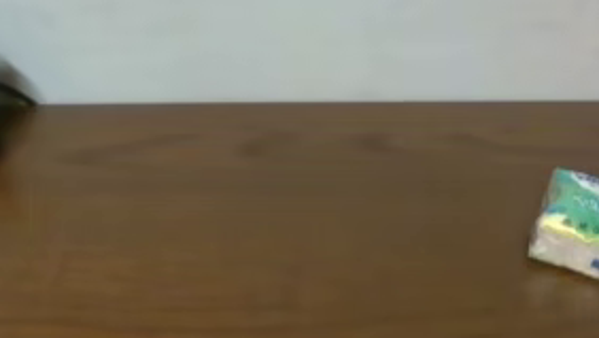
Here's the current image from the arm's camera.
**How far back from the lens is the teal packet at (587,226)? A rough figure will do. Reply in plain English.**
The image puts the teal packet at (587,226) at a depth of 411 mm.

**depth of the point at (37,171)
A rough figure will do. Reply in plain English.**
The camera depth at the point at (37,171) is 495 mm.

**How far is the teal packet at (587,226) located from the point at (258,188)? A rough figure will do. Reply in plain English.**
Going straight from the teal packet at (587,226) to the point at (258,188) covers 204 mm.

**Estimate the camera's range to the point at (219,137). A rough figure will do. Reply in plain English.**
From where the picture was taken, the point at (219,137) is about 559 mm away.

**Which lies at the greater depth: the point at (83,268) or the point at (26,164)? Reply in plain English.**
Of the point at (83,268) and the point at (26,164), the more distant from the viewpoint is the point at (26,164).

**distance camera the point at (561,43)
A rough figure will do. Reply in plain English.**
From where the picture was taken, the point at (561,43) is about 625 mm away.

**How far off is the point at (258,188) from whoever took this picture? A rough figure will do. Reply in plain English.**
Measured from the camera, the point at (258,188) is 487 mm away.

